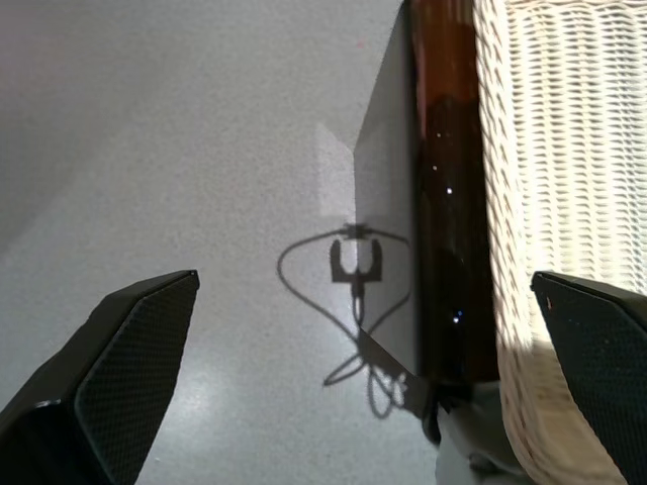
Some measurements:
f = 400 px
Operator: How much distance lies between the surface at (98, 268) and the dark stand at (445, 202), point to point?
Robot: ~64.3cm.
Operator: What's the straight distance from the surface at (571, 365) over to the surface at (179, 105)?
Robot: ~72.8cm.
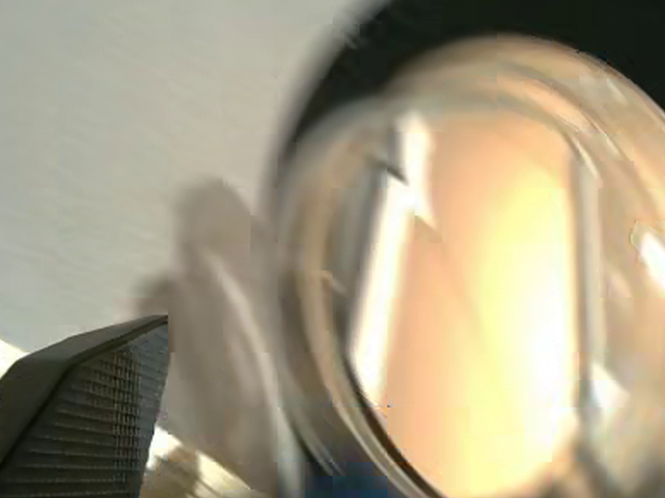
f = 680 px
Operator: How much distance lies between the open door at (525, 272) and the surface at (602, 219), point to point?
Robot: ~4.5cm.
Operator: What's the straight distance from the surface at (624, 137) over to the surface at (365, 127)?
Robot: ~13.2cm.
